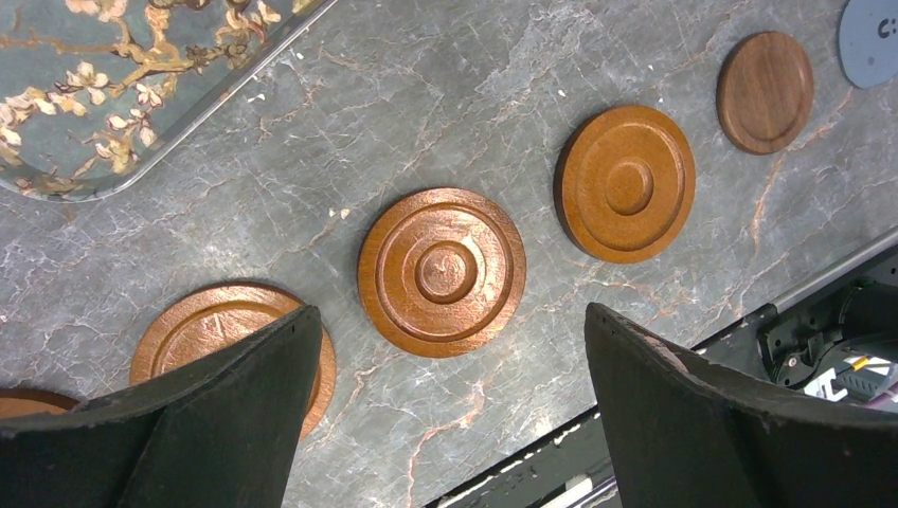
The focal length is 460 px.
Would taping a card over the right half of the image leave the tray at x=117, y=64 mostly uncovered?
yes
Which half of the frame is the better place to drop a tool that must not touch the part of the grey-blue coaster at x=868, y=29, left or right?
left
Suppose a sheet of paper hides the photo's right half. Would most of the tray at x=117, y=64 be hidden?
no
